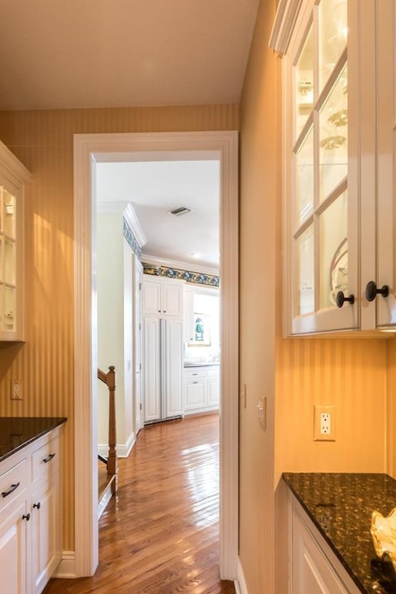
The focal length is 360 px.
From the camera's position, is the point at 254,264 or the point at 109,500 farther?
the point at 109,500

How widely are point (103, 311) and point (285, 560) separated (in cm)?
340

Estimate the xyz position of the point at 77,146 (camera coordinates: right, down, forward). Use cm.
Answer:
(-71, -87, 218)

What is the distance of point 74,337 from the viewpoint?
81.1 inches

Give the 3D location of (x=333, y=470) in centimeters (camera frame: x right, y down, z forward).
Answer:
(45, 58, 117)

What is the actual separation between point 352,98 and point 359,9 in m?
0.16

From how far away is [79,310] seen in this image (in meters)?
2.08

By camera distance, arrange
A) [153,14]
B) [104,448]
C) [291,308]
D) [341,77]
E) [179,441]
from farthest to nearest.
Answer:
1. [179,441]
2. [104,448]
3. [153,14]
4. [291,308]
5. [341,77]

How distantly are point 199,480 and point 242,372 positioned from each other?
1.98 m

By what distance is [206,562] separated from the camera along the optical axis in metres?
2.05

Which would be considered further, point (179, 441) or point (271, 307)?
point (179, 441)

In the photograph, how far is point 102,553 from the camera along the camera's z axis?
83.6 inches

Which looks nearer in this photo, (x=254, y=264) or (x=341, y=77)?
(x=341, y=77)

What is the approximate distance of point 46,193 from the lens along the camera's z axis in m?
2.18

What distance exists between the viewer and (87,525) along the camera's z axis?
1941 mm

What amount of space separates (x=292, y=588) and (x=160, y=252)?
212 inches

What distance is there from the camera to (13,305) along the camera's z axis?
1.97 m

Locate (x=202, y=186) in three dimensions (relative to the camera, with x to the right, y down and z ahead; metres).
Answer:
(0.03, -1.04, 3.58)

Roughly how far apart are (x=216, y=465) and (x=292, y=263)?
10.7ft

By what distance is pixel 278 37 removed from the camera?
1305mm

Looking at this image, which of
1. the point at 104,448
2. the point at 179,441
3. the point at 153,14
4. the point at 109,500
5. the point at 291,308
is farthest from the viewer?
the point at 179,441

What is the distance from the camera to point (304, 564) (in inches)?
39.2

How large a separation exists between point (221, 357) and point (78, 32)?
1707mm
